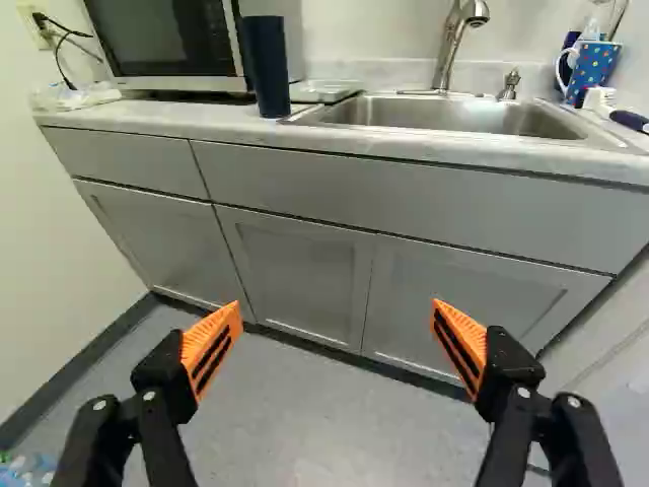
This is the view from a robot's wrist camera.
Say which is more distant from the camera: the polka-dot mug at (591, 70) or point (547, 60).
Point (547, 60).
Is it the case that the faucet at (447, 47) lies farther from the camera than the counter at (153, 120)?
Yep.
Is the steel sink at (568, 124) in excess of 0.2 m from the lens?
Yep.
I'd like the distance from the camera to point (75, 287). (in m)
0.900 m.
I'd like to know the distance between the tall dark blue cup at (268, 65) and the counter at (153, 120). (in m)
0.314 m.
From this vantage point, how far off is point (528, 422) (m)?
0.093 m.
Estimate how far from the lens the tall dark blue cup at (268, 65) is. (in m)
0.478 m.
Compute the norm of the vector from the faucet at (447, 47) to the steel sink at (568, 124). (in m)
0.389 m.
